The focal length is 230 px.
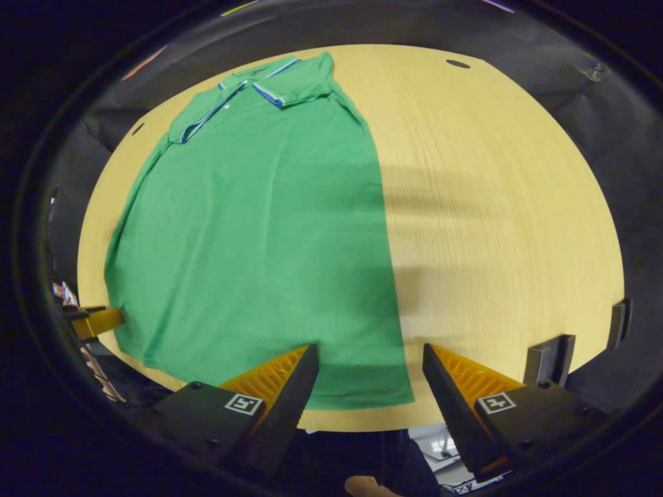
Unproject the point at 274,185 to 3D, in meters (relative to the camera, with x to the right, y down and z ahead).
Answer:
(-0.049, -0.060, 0.176)

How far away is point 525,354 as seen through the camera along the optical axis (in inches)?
4.29

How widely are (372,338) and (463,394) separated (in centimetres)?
7.8

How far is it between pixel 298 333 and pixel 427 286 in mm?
99

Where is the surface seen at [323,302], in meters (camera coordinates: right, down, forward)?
(-0.006, 0.042, 0.149)

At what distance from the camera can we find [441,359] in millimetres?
105

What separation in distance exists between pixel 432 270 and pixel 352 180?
0.100 meters

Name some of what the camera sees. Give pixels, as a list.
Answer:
- collar (276, 66)

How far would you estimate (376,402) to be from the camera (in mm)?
127

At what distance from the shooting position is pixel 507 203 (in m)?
0.146

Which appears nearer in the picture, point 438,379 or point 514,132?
point 438,379

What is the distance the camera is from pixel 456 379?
8.1 cm

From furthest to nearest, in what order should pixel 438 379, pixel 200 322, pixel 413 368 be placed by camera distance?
1. pixel 200 322
2. pixel 413 368
3. pixel 438 379

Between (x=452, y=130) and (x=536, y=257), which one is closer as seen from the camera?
(x=536, y=257)

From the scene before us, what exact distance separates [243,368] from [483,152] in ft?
1.033

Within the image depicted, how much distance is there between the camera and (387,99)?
20.4 cm

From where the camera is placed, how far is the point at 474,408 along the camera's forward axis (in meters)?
0.053

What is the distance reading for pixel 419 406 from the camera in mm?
119
